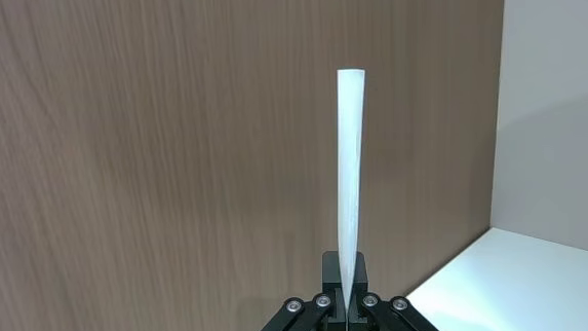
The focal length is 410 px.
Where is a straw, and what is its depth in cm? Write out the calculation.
Pixel: (349, 193)
Endpoints: (351, 69), (351, 292)
Apparent span = 292 - 69 = 223 px
Actual span: about 8.8 cm
Distance = focal length * actual span / apparent span = 410 * 8.8 / 223 = 16.2 cm
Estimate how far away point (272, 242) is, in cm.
35.4
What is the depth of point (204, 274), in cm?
30.5
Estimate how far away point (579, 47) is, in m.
0.598
